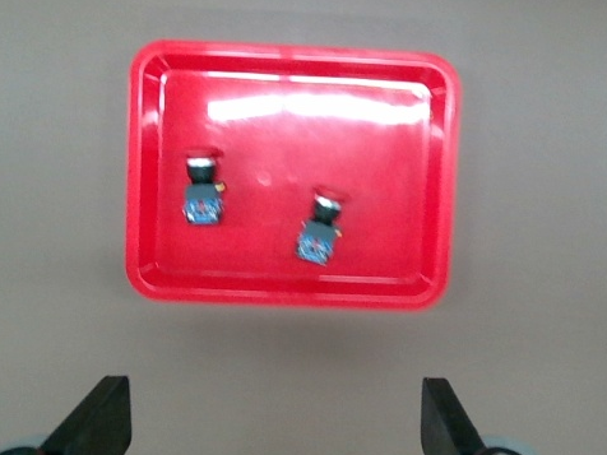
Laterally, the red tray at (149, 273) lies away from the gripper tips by 16 centimeters left.
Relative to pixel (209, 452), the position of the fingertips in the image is higher.
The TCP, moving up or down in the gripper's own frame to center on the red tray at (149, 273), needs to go 4 centimeters down.
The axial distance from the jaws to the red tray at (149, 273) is 35 centimeters.
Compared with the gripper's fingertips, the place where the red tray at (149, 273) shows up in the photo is higher.
